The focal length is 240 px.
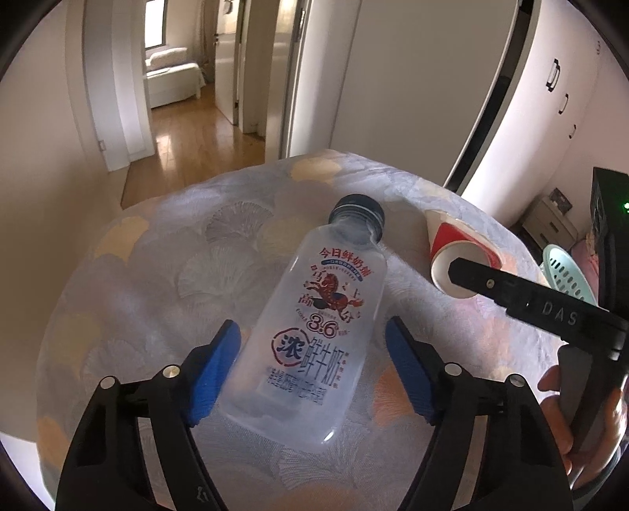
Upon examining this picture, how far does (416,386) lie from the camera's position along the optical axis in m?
0.075

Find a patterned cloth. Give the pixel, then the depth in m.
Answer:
(157,275), 0.141 m

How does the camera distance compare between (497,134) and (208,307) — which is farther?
(497,134)

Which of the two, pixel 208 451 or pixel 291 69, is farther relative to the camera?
pixel 291 69

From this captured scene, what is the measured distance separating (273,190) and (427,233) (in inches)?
5.82

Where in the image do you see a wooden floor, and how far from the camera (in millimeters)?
(189, 146), 1676 millimeters

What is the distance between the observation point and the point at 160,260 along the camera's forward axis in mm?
148

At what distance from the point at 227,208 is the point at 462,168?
0.558 meters

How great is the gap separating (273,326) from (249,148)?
1.930m

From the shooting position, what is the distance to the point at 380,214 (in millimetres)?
162

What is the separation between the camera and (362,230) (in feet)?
0.474

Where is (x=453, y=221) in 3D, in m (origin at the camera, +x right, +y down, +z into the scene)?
(0.124, -0.035, 0.190)

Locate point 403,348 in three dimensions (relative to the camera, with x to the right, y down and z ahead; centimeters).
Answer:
(3.7, 3.7, 9.1)

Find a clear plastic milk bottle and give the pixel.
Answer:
(315, 318)

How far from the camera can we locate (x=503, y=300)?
102 millimetres

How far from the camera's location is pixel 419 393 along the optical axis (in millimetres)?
72

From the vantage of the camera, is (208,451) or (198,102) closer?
(208,451)

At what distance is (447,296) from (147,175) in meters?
1.900

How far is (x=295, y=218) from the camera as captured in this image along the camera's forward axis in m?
0.191

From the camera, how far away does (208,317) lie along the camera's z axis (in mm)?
134
